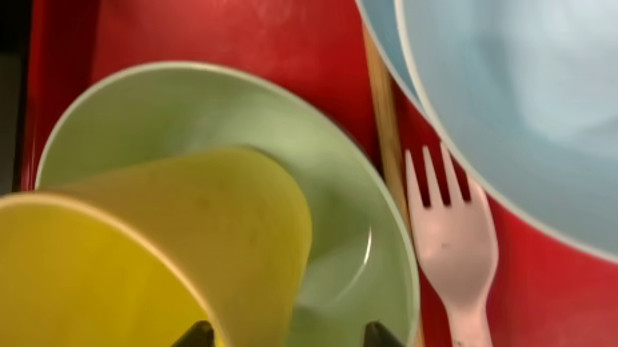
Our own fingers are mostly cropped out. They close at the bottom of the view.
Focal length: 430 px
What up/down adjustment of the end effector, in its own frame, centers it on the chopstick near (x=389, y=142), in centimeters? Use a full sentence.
In the tool frame, the vertical correction needed to align with the chopstick near (x=389, y=142) is 2.6cm up.
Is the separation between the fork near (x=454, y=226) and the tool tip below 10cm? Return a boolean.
true
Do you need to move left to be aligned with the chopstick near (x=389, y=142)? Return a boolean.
false
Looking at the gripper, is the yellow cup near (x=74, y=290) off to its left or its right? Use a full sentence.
With the gripper as reference, the yellow cup near (x=74, y=290) sits to the left.
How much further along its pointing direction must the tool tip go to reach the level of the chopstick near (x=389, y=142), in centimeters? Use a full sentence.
Along the tool axis, the chopstick near (x=389, y=142) sits beyond the tool tip by 5.8cm.
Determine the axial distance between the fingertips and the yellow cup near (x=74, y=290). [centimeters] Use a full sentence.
Counting only the direction the gripper points, the yellow cup near (x=74, y=290) is ahead of the jaw tips by 1.8cm.
